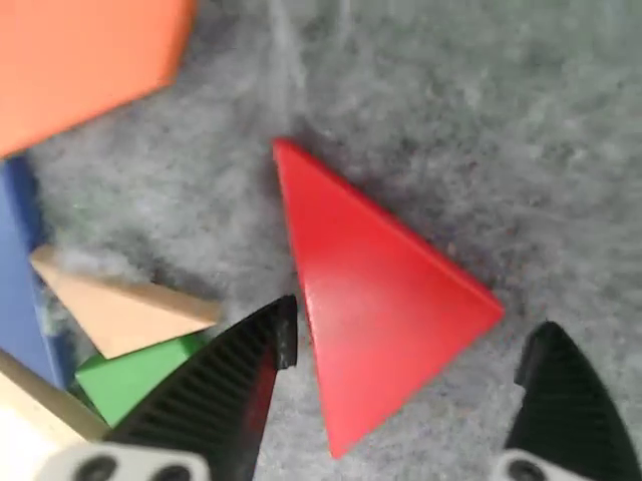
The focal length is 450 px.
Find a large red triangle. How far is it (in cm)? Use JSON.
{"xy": [371, 301], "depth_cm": 11.1}
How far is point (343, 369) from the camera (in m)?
0.117
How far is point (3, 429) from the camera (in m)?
0.147
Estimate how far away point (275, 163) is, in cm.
10.8
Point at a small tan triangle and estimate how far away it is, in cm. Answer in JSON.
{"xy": [120, 312], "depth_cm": 12.0}
